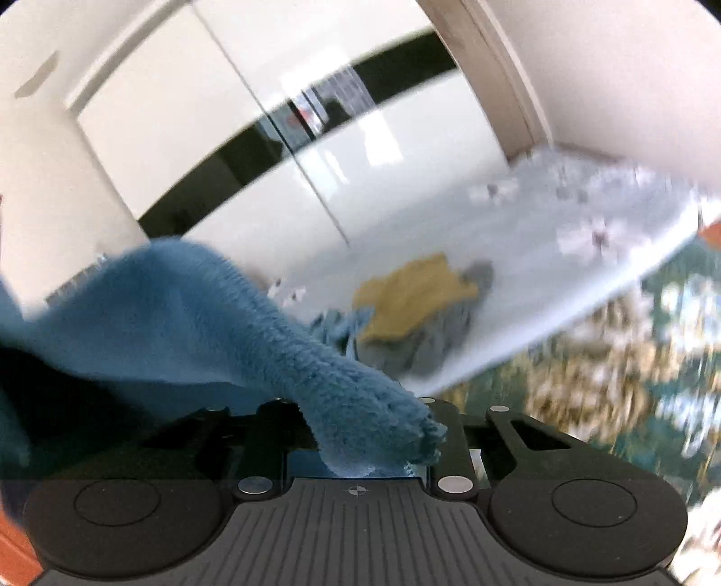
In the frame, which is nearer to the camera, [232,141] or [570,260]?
[570,260]

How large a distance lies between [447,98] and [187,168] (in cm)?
151.0

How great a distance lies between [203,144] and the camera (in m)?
1.609

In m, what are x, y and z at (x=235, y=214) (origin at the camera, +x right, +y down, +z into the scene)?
(-0.699, -0.551, 1.814)

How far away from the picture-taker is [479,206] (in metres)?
1.179

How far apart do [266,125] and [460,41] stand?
2372 millimetres

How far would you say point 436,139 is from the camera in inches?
63.39

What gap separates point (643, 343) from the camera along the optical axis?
0.430m

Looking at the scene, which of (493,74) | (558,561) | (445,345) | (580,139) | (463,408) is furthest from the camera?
(493,74)

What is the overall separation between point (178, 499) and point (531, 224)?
1002 millimetres

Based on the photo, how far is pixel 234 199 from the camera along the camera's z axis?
1774 millimetres

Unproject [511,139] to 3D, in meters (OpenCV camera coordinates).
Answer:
(1.591, -1.760, 2.895)

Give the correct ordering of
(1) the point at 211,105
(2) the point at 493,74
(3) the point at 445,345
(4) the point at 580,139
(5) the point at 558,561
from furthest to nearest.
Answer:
(2) the point at 493,74
(4) the point at 580,139
(1) the point at 211,105
(3) the point at 445,345
(5) the point at 558,561

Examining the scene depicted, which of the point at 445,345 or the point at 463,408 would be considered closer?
the point at 463,408

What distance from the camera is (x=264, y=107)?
1525 mm

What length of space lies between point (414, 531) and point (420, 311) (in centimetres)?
68.4

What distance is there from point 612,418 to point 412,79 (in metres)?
1.739

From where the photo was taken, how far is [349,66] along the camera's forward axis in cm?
142.1

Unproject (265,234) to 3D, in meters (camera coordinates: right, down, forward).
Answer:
(-0.526, -0.438, 1.870)

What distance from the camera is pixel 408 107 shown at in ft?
5.027

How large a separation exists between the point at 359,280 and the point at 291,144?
0.962 meters

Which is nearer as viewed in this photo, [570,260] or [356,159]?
[570,260]

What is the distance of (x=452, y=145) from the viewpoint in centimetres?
162.3
